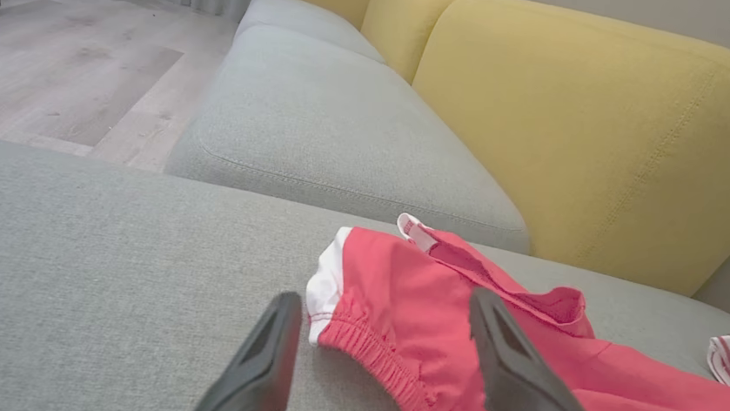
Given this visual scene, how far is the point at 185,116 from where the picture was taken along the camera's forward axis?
151.5 centimetres

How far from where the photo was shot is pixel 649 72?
2.091 ft

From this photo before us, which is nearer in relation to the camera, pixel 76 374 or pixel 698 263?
pixel 76 374

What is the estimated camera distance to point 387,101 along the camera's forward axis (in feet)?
3.16

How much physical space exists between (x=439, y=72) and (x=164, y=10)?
91.61 inches

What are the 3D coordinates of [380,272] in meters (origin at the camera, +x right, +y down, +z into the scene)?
(0.009, 0.039, 0.243)

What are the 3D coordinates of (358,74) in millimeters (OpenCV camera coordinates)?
(-13, -326, 1130)

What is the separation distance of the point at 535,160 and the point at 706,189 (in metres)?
0.28

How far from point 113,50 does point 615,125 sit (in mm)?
1942

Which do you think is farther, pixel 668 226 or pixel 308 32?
pixel 308 32

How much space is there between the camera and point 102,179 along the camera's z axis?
1.176 ft

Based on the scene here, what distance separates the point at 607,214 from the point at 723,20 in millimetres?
582

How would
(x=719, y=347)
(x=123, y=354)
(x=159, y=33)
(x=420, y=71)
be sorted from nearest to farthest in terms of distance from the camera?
(x=123, y=354) → (x=719, y=347) → (x=420, y=71) → (x=159, y=33)

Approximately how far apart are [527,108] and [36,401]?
0.89 m

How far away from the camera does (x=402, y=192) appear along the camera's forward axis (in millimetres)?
619

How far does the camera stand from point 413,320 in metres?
0.24

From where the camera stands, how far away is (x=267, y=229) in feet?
1.16

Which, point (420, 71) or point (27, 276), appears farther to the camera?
point (420, 71)

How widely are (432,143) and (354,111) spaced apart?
15.3 cm

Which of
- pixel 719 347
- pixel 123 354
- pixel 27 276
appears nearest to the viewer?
pixel 123 354

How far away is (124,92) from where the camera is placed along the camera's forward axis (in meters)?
1.53

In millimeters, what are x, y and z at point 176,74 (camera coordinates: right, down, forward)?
(-781, -538, 1880)

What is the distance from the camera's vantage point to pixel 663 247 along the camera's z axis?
646 mm
